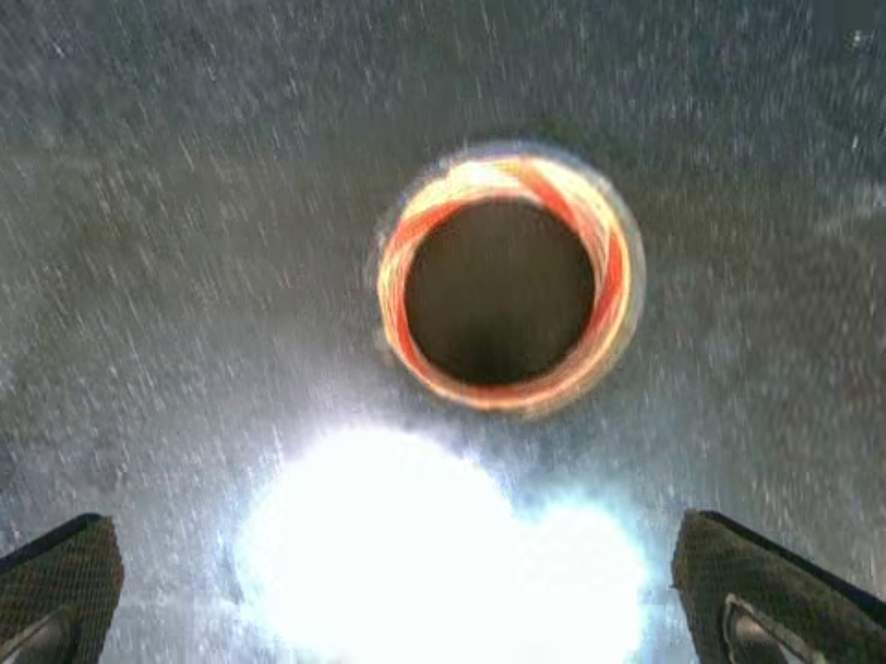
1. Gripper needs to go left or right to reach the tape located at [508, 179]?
right
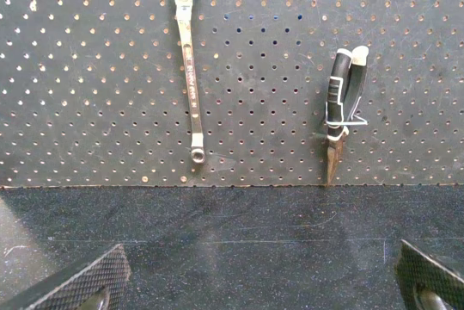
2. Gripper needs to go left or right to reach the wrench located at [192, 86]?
left
